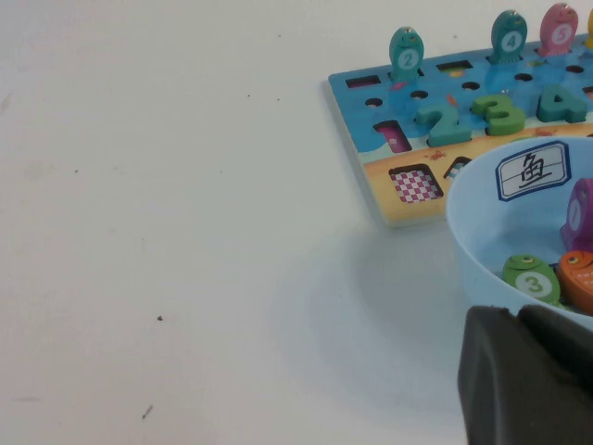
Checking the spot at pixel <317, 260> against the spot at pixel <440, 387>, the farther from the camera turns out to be the spot at pixel <317, 260>.
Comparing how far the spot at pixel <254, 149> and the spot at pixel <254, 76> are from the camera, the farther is the spot at pixel <254, 76>.
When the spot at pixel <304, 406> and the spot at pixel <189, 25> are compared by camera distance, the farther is the spot at pixel <189, 25>.
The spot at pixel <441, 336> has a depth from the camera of 11.4 in.
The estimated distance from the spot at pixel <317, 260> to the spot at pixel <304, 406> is 3.8 in.
